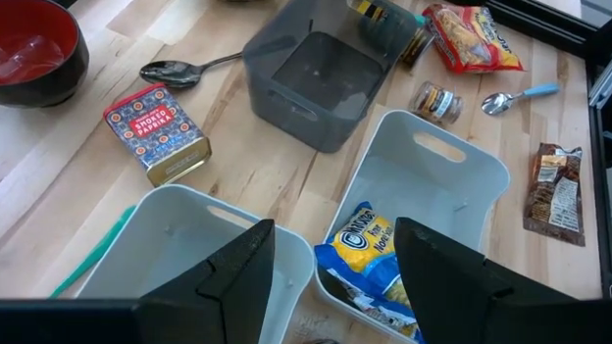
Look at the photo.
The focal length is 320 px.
[request] Let me know the depth of the small jar seen at (437,100). Report lengths in centimetres. Format: JSON
[reply] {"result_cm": 39.3}
[request] Tell me the distance from the camera to the paprika tin seen at (156,133). Report lengths in centimetres. Format: JSON
[reply] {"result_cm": 29.8}
[request] Of the spot at (462,193) and the spot at (306,43), which has the smaller depth? Format: JSON
[reply] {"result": "spot at (462,193)"}
[request] Which is farther out, the spot at (78,333) or the spot at (452,99)? Format: JSON
[reply] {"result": "spot at (452,99)"}
